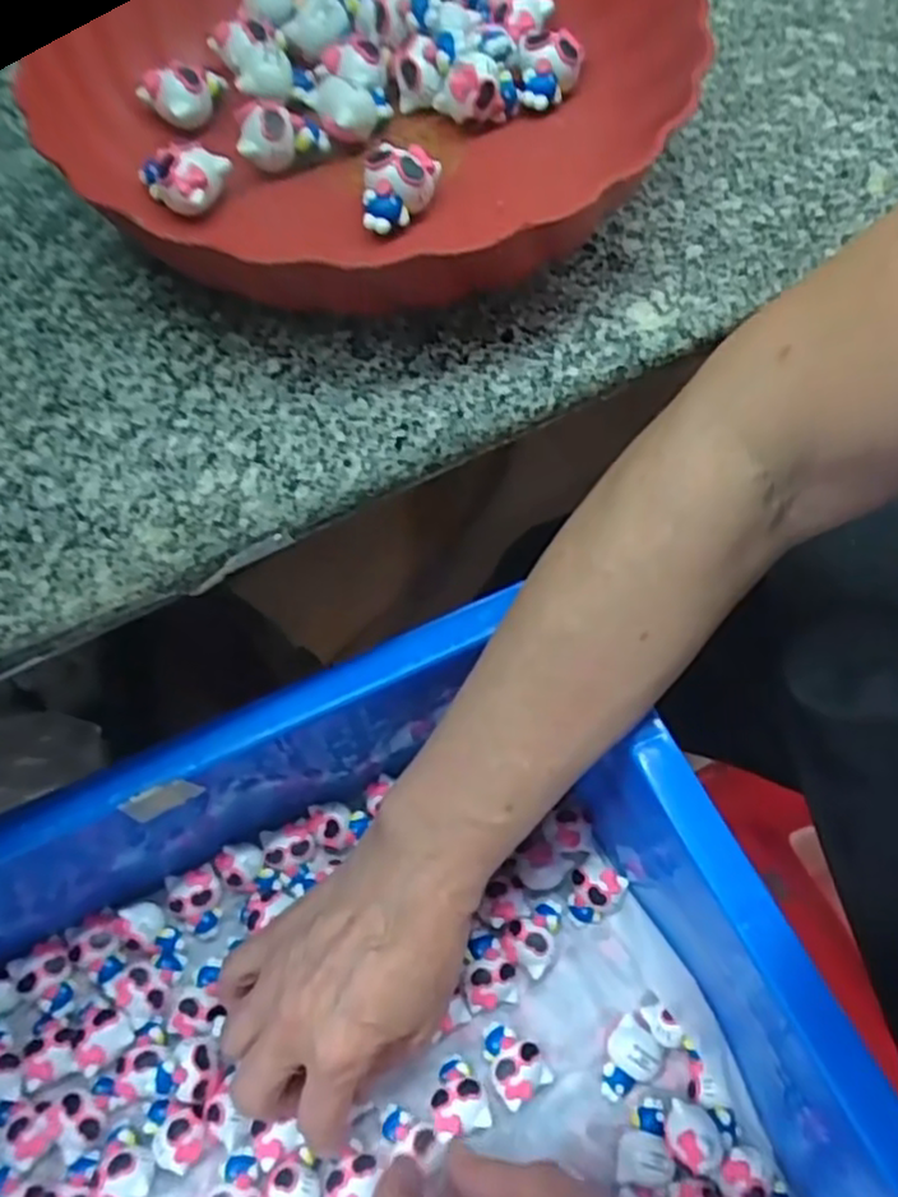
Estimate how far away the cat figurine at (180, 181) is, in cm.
30.3
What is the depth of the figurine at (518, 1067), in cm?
37.1
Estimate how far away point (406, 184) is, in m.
0.290
